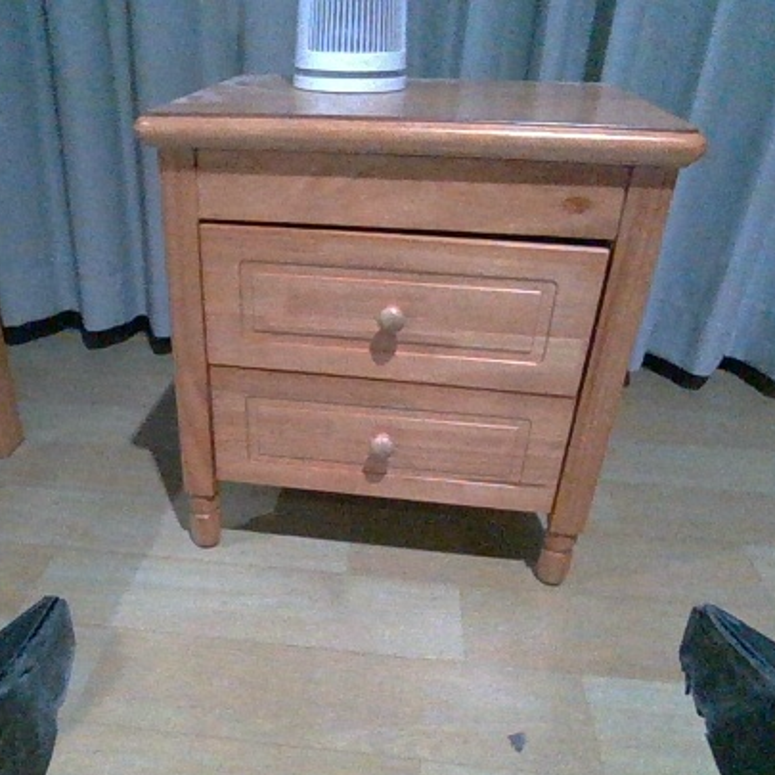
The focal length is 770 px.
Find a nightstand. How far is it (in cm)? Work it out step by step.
Pixel: (410, 272)
Edge pixels: (173, 322), (634, 335)
Apparent size = sqrt((634 - 173)**2 + (335 - 322)**2) = 461 px
Physical size ~ 42.8 cm
Distance from the camera = focal length * physical size / apparent size = 770 * 42.8 / 461 = 71.5 cm
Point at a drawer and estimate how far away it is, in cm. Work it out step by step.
Pixel: (483, 314)
Edge pixels: (203, 297), (593, 321)
Apparent size = sqrt((593 - 203)**2 + (321 - 297)**2) = 391 px
Physical size ~ 36.0 cm
Distance from the camera = focal length * physical size / apparent size = 770 * 36.0 / 391 = 70.9 cm
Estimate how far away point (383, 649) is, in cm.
79.0
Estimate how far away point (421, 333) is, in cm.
71.5
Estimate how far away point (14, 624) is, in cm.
9.2
